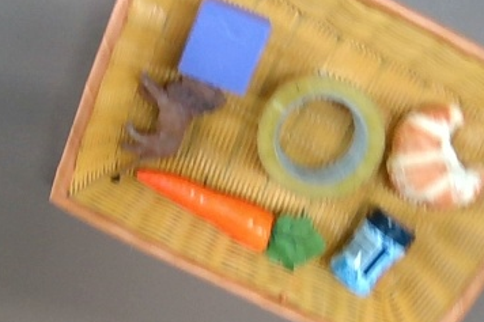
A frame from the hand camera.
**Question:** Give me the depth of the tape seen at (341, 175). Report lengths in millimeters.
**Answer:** 492 millimeters

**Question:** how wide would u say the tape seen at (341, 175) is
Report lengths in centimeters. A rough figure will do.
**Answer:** 12 centimeters

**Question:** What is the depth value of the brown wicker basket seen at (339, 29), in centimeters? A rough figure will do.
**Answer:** 48 centimeters

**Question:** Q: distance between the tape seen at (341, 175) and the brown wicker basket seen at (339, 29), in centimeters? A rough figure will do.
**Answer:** 13 centimeters

